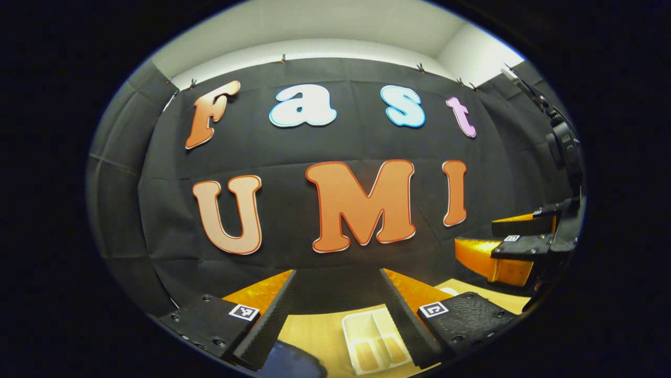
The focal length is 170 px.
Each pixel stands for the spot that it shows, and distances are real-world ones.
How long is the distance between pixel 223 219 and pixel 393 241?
617 mm

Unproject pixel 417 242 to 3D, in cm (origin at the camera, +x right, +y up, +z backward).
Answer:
(32.3, -21.9, -56.8)

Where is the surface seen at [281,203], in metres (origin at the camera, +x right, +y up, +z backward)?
(-0.169, -0.040, -0.513)

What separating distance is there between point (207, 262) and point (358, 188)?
0.697 m

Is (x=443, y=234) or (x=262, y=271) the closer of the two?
(x=262, y=271)

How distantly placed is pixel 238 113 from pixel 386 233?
75.8 cm

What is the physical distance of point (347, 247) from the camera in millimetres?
529

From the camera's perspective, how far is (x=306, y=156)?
52.4 cm

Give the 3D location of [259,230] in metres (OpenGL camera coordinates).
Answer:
(-0.245, -0.143, -0.501)

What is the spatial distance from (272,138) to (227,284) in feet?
2.262

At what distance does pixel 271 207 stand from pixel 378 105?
0.579m

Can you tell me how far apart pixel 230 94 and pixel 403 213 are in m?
0.890

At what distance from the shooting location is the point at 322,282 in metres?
0.528

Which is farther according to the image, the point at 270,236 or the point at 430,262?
the point at 430,262

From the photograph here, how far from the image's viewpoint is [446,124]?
0.599 meters

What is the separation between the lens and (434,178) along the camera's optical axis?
0.584 m

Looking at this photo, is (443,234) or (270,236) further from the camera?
(443,234)

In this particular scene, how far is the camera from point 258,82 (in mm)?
527

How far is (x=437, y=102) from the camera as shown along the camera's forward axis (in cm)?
59.8

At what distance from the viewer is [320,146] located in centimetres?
52.9

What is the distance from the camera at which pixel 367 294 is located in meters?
0.548
